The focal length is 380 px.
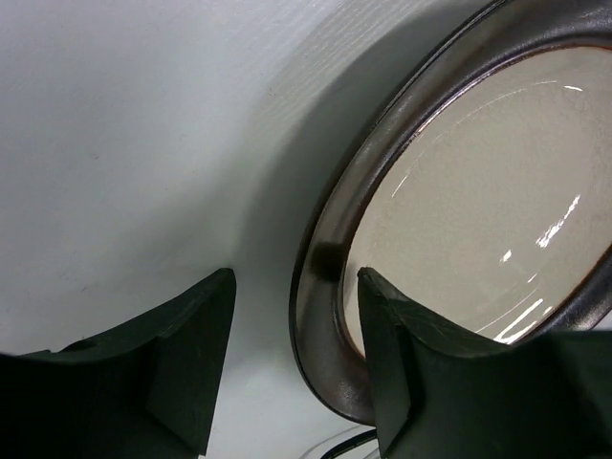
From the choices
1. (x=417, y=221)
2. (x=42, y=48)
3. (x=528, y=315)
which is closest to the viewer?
(x=42, y=48)

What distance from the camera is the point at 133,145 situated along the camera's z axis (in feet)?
0.360

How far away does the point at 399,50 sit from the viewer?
123 millimetres

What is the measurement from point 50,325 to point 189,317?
0.069m

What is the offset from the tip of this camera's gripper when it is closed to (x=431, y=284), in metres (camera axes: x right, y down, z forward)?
(0.066, 0.008, 0.034)

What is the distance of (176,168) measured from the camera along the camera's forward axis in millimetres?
118

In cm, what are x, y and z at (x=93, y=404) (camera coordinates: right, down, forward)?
(-3.3, 2.6, 5.6)

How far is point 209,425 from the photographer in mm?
116

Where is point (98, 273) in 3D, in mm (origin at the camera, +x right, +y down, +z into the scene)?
(-71, 13, 126)

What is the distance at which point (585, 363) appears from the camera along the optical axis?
3.3cm

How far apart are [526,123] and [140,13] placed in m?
0.142

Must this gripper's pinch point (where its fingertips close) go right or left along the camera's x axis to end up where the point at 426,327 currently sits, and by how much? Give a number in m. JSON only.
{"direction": "right", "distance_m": 0.033}

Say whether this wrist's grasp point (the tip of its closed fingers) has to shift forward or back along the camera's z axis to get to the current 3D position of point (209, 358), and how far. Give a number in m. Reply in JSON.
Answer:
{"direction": "back", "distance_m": 0.034}

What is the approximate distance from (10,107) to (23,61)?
0.49 inches

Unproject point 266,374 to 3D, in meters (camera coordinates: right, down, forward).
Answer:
(-0.021, 0.069, 0.184)

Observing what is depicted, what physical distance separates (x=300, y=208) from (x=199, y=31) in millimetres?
67

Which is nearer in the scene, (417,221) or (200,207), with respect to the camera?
(200,207)

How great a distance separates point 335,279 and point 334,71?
72 mm

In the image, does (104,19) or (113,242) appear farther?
(113,242)

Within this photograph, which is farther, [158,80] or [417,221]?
[417,221]

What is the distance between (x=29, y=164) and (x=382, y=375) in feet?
0.374

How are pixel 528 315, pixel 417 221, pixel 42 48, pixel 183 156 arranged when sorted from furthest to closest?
1. pixel 528 315
2. pixel 417 221
3. pixel 183 156
4. pixel 42 48

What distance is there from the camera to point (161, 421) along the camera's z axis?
7.9 centimetres

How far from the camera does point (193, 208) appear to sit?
126mm

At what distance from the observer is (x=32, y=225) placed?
4.37 inches

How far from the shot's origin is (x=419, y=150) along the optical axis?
13.5cm

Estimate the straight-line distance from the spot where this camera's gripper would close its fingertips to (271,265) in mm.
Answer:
10
